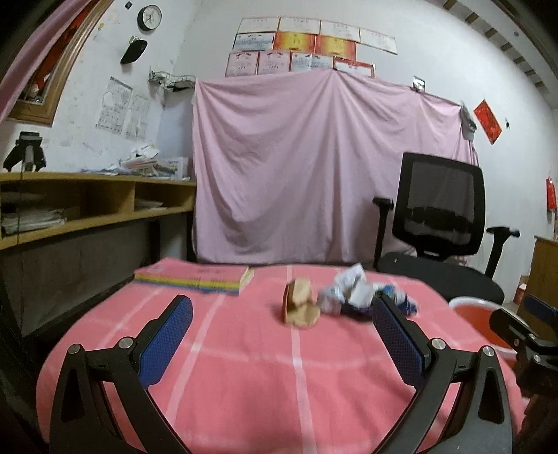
At what distance from the camera does the spot at (138, 208) appear?
[A] 334 mm
[B] 504 mm
[C] 1143 mm
[D] 759 mm
-> D
Assess if the spot at (150, 189) is at a larger distance from the camera than the spot at (217, 329).
[A] No
[B] Yes
-> B
how about the spot at (337, 294), is it farther than 700 mm from the camera
[A] Yes
[B] No
-> B
